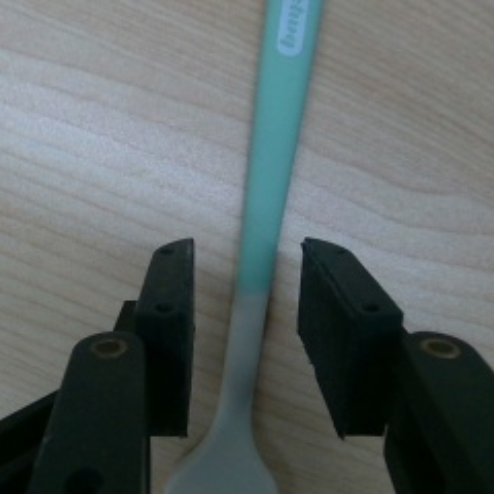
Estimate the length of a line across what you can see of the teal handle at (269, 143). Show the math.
Actual size ≈ 1.2 cm
Opposite edges: (251, 141), (296, 148)
Apparent size = sqrt((296 - 251)^2 + (148 - 141)^2) = 46 px
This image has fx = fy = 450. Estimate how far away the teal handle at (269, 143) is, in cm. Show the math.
Depth = focal length * actual size / apparent size = 450 * 1.2 / 46 = 11.7 cm
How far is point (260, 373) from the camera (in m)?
0.13
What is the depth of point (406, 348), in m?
0.07
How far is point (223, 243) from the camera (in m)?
0.13
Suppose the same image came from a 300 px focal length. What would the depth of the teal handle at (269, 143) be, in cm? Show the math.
Depth = focal length * actual size / apparent size = 300 * 1.2 / 46 = 7.8 cm
